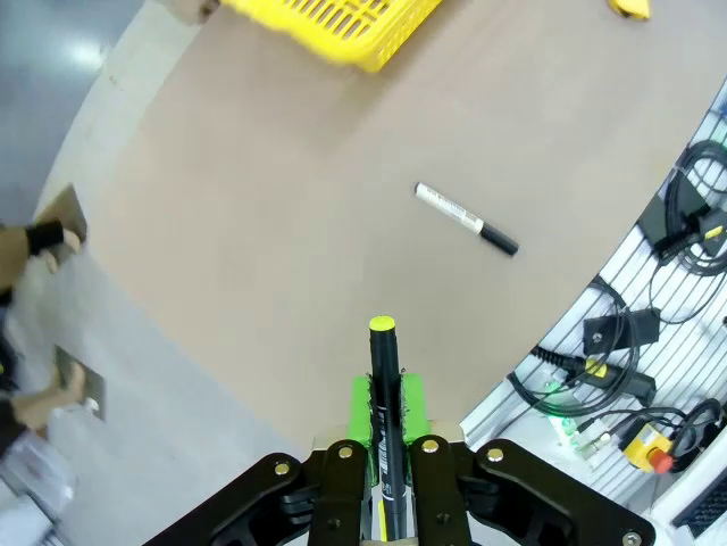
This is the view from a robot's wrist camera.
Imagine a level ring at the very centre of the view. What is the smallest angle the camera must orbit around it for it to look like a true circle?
14°
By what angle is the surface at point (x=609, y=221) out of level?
0°
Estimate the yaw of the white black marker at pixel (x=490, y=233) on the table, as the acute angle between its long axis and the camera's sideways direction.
30°
